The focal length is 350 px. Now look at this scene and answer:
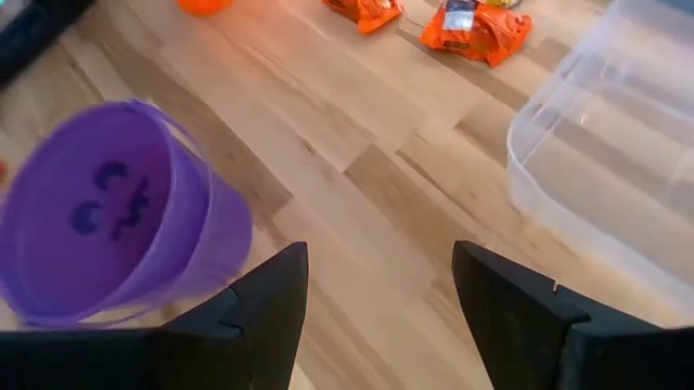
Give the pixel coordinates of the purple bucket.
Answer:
[108, 226]

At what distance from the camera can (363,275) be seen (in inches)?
10.97

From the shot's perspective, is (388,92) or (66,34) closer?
(388,92)

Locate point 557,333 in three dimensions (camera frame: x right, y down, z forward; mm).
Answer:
(35, 24, 61)

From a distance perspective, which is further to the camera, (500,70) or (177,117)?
(177,117)

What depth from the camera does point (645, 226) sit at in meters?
0.236

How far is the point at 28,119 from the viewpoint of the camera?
0.453m

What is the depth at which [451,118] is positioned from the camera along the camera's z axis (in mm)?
298

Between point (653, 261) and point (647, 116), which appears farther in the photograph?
point (647, 116)

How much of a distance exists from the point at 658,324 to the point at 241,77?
15.99 inches

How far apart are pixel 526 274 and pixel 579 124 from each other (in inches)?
9.46

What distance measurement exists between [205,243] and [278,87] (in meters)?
0.187

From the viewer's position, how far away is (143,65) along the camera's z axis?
424 millimetres

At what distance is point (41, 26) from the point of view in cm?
47.7

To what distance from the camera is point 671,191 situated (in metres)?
0.238

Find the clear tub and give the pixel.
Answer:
(607, 163)

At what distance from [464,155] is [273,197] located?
17.0 cm

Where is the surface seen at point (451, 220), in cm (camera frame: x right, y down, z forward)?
(7.4, 1.8, 27.3)

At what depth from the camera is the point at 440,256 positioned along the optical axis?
0.267 m
